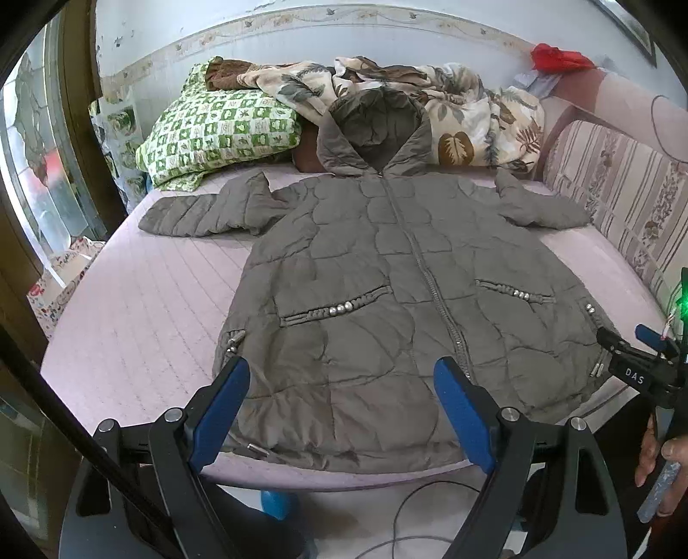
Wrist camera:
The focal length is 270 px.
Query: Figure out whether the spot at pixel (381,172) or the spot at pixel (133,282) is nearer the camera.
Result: spot at pixel (133,282)
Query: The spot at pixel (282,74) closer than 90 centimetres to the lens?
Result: yes
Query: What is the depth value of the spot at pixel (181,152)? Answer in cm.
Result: 58.5
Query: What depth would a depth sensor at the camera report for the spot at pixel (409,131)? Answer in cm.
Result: 58.4
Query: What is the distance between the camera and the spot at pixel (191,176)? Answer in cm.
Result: 64.9
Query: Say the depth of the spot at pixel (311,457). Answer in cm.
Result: 20.5
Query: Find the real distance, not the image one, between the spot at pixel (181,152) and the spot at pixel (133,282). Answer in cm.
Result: 42.8
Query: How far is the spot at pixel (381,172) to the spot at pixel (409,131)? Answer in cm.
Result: 14.3
